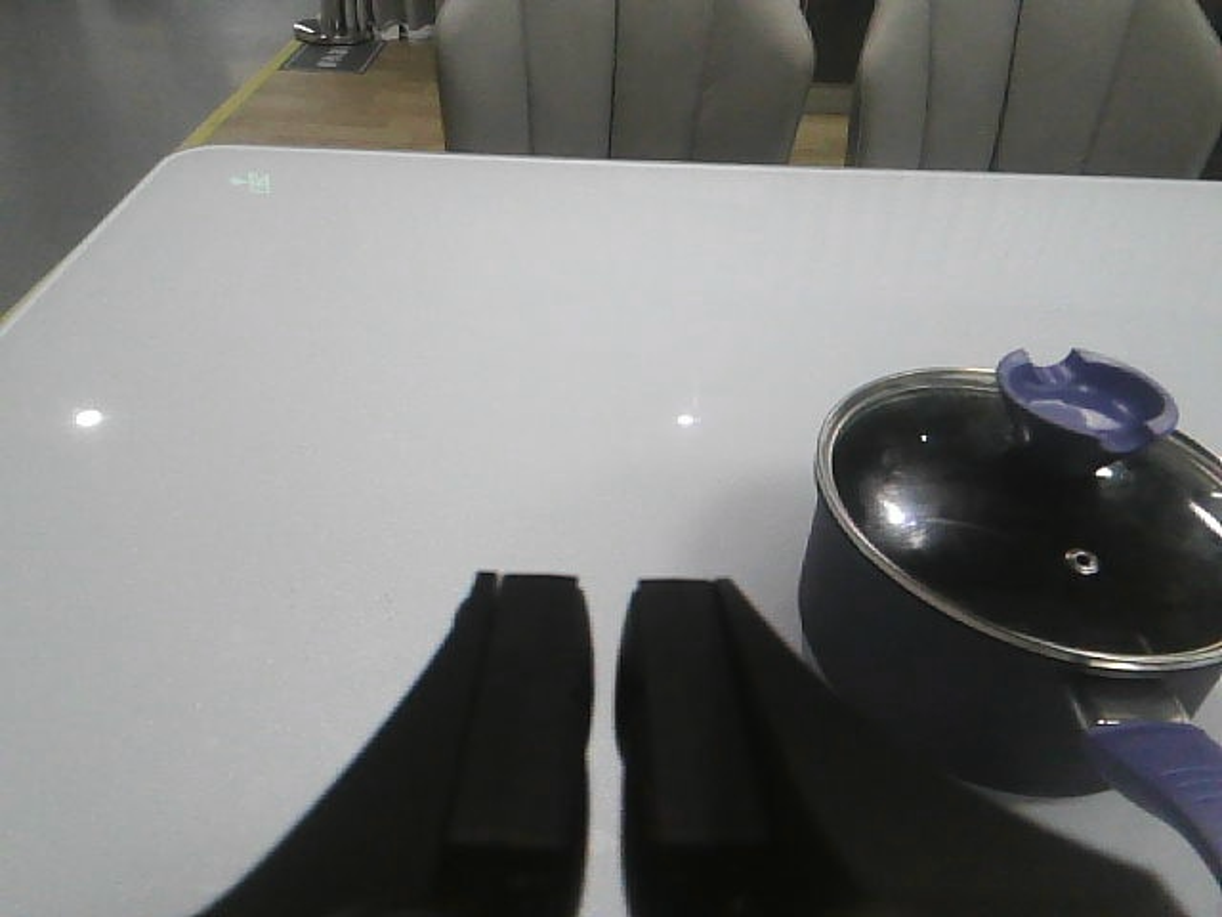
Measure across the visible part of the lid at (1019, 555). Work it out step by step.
Actual size ≈ 8.6 cm
Edge pixels: (1019, 392), (1019, 644)
Size in pixels = 644 - 392 = 252 px
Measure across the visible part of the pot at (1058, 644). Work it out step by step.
Actual size ≈ 16.0 cm
Edge pixels: (1011, 354), (1011, 789)
Size in pixels = 789 - 354 = 435 px
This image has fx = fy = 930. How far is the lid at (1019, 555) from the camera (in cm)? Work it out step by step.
Depth = focal length * actual size / size in pixels = 930 * 8.6 / 252 = 31.7 cm
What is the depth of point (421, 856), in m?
0.067
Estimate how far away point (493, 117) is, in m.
1.169
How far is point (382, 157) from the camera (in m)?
0.816
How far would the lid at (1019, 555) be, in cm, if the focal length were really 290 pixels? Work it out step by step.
Depth = focal length * actual size / size in pixels = 290 * 8.6 / 252 = 9.9 cm
